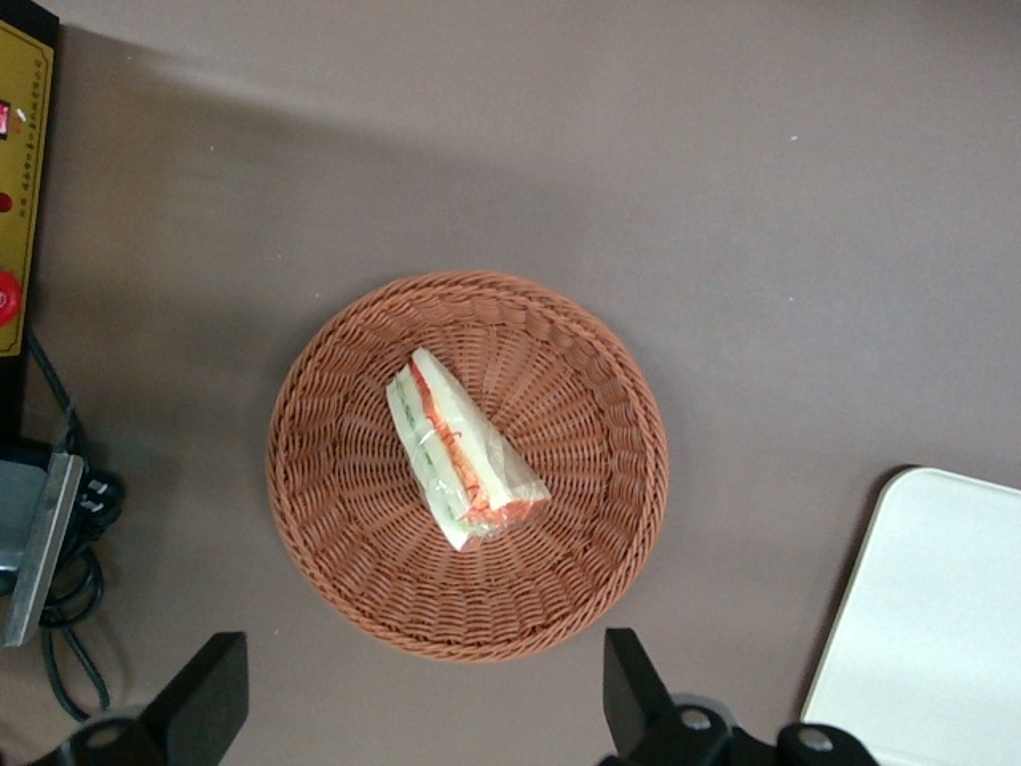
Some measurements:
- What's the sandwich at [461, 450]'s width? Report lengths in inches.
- My estimate is 2.5 in.
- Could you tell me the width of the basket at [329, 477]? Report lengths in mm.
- Close to 292 mm.
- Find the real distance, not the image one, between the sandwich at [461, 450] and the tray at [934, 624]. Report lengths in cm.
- It's about 42.9 cm.
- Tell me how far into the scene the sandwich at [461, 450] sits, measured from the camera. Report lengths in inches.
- About 15.8 in.
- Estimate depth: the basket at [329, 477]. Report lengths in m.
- The depth is 0.494 m.
